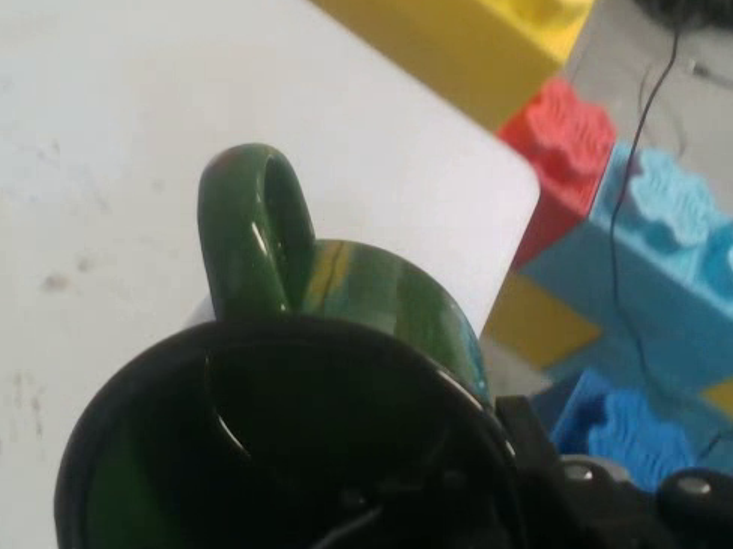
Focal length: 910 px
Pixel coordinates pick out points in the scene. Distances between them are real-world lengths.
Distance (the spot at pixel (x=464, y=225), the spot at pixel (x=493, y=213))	3.0 centimetres
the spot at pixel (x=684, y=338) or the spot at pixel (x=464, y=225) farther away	the spot at pixel (x=684, y=338)
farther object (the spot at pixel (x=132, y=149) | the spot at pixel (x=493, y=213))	the spot at pixel (x=493, y=213)
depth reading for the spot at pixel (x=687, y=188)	112.6 centimetres
